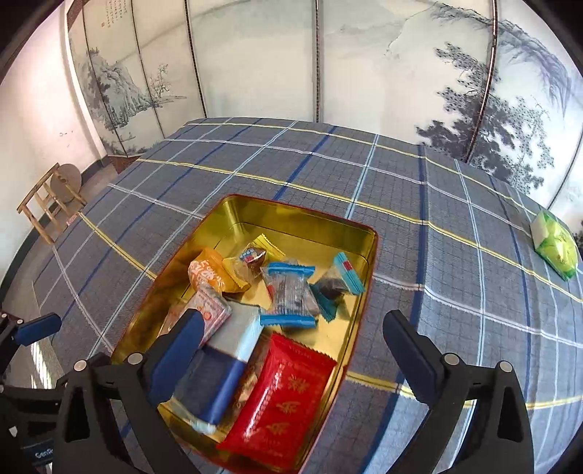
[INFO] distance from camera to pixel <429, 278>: 22.1 cm
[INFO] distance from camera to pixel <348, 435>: 13.3 cm
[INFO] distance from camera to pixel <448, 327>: 18.3 cm
